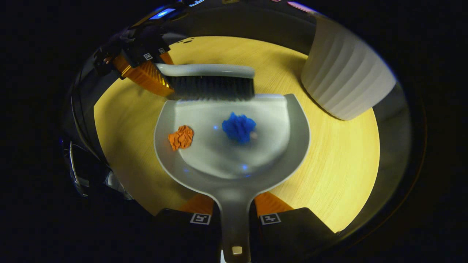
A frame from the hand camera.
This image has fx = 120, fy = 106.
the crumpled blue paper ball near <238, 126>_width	4.2 centimetres.
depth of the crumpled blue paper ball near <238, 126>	15.5 centimetres.
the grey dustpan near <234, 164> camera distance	14.5 centimetres.
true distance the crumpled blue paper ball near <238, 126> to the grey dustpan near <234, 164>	5.7 centimetres.
